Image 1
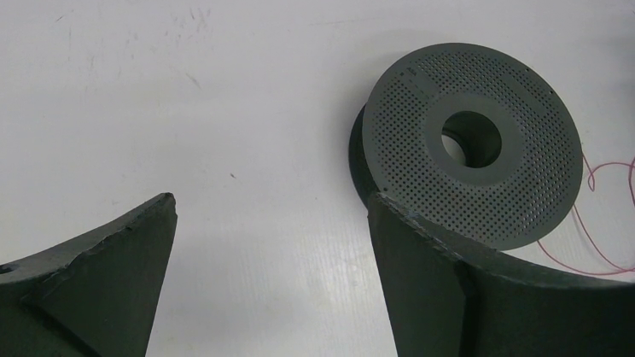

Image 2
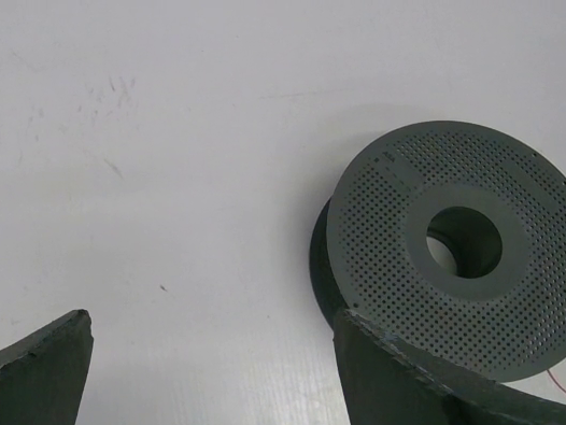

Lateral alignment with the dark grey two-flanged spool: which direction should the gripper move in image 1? right
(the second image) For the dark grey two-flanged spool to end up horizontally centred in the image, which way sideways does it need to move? left
